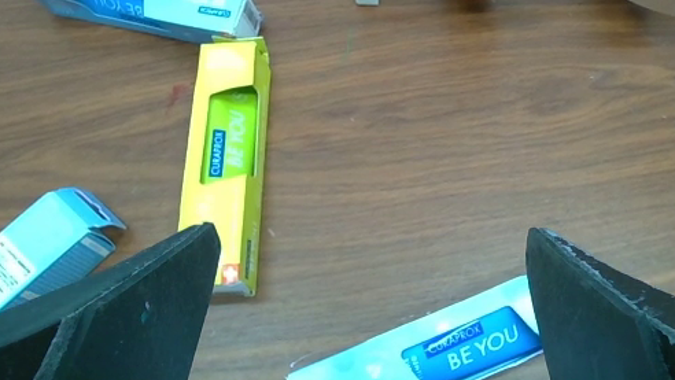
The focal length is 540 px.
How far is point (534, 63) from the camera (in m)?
0.38
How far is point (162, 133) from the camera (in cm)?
35.5
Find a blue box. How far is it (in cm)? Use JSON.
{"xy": [438, 354], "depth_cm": 26.5}
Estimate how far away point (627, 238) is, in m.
0.33
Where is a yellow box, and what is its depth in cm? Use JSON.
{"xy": [221, 192], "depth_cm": 29.9}
